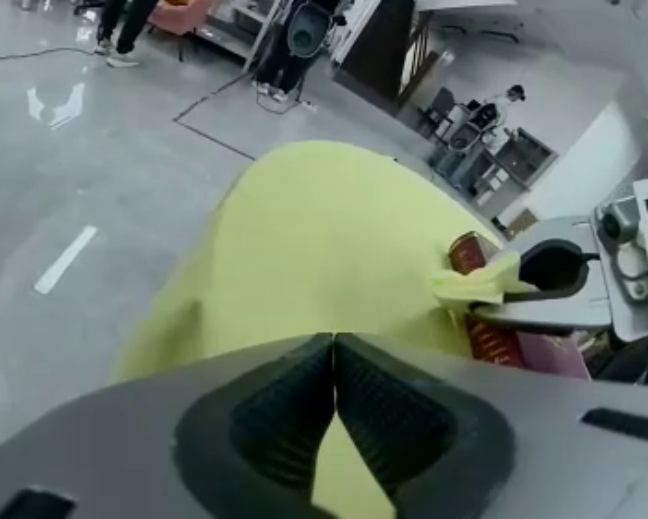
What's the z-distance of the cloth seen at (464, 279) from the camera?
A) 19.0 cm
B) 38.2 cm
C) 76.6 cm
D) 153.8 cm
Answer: A)
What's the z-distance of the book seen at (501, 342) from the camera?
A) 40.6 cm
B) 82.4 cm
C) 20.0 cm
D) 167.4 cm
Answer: C)
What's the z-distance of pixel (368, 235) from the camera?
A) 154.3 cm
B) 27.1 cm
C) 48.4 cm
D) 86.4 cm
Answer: B)
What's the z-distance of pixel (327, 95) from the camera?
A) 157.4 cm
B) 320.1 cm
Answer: B)
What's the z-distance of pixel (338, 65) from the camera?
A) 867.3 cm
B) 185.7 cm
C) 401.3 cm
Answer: C)
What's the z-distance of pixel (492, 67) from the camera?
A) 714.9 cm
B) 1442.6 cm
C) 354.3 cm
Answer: C)
